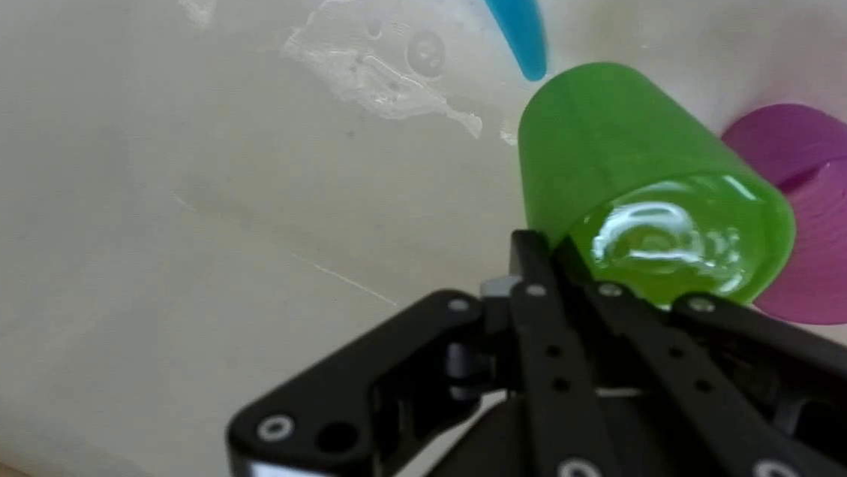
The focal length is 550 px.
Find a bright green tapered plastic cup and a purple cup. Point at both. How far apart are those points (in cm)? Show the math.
Bright green tapered plastic cup: at (675, 222), depth ≈ 18.1 cm
Purple cup: at (842, 175), depth ≈ 26.0 cm
Offset across the image ≈ 11.5 cm
Depth offset = 26.0 - 18.1 = 7.9 cm
Straight-line distance = √(offset across the image² + depth offset²) = √(11.5² + 7.9²) = 14.0 cm
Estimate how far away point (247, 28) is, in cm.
29.5
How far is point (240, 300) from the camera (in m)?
0.346
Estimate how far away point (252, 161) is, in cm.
33.9
